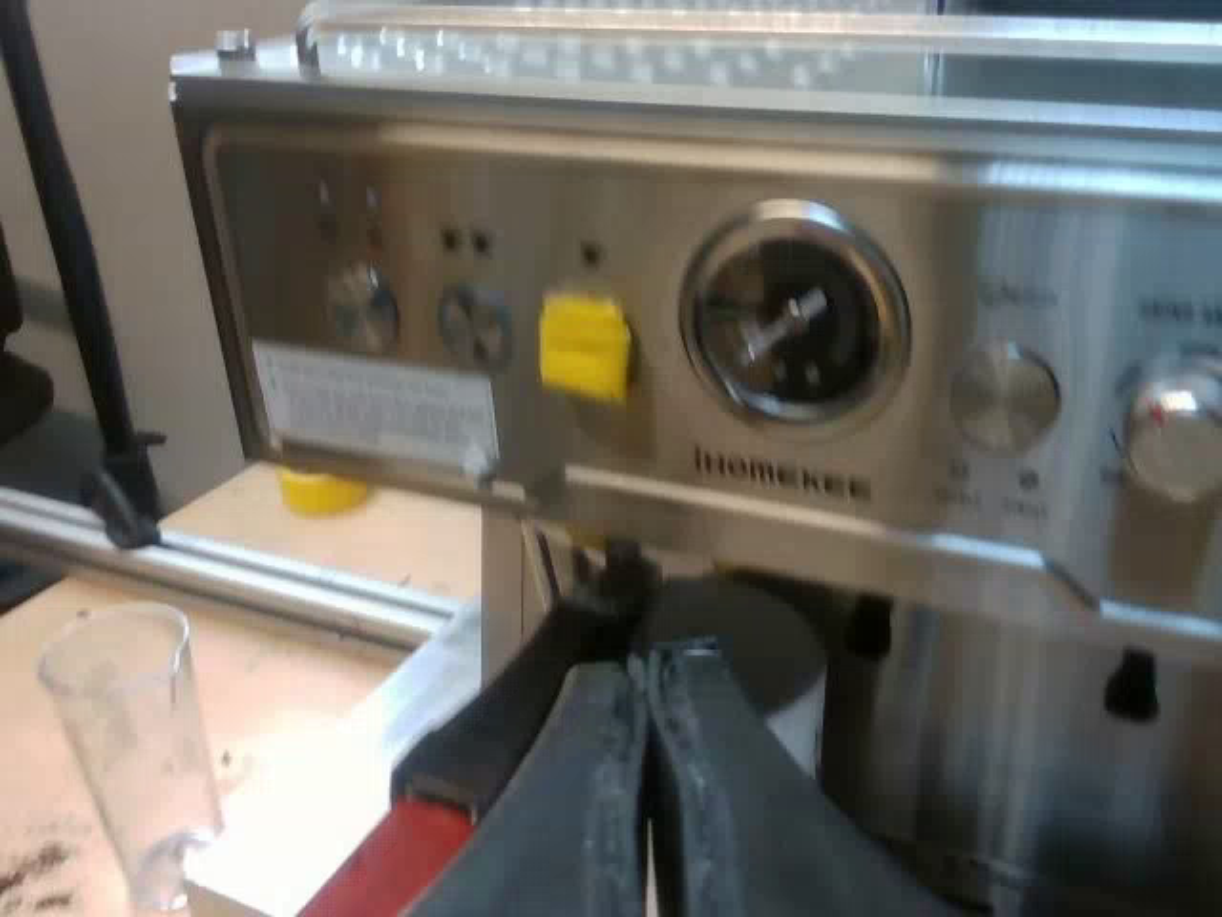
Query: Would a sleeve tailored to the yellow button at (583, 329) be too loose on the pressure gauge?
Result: no
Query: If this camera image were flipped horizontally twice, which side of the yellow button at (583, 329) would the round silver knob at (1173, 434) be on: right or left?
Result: right
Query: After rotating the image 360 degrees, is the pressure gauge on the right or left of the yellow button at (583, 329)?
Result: right
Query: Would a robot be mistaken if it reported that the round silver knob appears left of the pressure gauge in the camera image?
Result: yes
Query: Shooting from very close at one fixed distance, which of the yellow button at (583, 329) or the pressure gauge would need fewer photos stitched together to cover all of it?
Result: the yellow button
